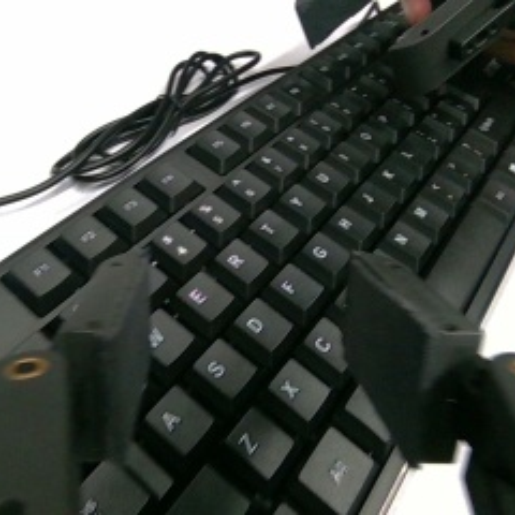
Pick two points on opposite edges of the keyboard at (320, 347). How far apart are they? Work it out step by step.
Physical size ≈ 13.6 cm
Edge pixels: (182, 142), (404, 472)
Apparent size = √((404 − 182)² + (472 − 142)²) = 398 px
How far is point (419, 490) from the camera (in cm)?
13.3
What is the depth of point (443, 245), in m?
0.17
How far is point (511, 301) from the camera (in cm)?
18.1
